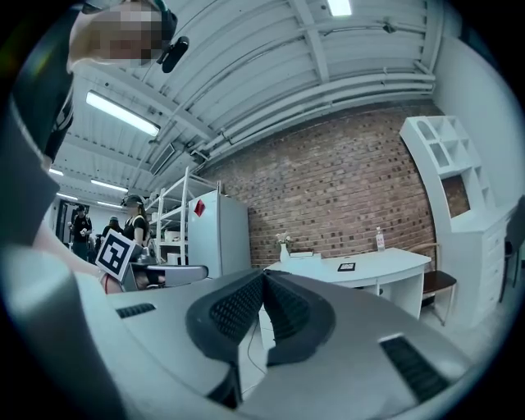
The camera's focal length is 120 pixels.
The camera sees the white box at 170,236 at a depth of 147 centimeters.
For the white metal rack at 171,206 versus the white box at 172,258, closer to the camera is the white box.
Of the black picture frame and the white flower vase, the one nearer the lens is the black picture frame.
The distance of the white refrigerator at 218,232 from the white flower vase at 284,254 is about 70 centimeters.
